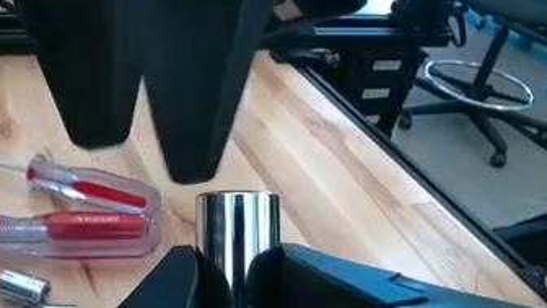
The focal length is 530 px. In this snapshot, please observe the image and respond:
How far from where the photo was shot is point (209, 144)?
127mm

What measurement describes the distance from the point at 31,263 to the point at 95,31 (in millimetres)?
253

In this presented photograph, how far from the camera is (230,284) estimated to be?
95mm

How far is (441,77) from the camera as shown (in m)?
2.562

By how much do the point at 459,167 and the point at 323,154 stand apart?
71.09 inches

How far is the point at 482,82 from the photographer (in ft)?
8.041

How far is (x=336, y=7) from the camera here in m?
0.202

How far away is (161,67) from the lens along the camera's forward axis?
14.2 centimetres

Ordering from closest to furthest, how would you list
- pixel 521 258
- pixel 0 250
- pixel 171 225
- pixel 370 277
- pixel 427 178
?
pixel 370 277, pixel 0 250, pixel 171 225, pixel 521 258, pixel 427 178

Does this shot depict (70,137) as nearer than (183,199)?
Yes

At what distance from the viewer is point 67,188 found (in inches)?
13.66

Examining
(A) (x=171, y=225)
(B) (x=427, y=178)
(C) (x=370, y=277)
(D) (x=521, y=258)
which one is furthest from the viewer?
(B) (x=427, y=178)

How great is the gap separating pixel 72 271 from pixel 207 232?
0.240m

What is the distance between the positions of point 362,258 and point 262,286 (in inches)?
11.46

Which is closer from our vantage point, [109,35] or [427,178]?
[109,35]

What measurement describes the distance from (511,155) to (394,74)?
1.762 m

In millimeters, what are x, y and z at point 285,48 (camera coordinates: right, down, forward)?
(12, -128, 657)

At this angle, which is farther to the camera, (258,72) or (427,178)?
(258,72)

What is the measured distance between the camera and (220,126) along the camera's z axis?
0.423 ft

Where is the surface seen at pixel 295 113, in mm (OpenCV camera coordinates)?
(20, -40, 540)

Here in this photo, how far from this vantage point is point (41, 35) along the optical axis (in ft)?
0.324

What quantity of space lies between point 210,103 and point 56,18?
4.4 cm

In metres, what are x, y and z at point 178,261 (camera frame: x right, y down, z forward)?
(-0.017, 0.019, 0.091)
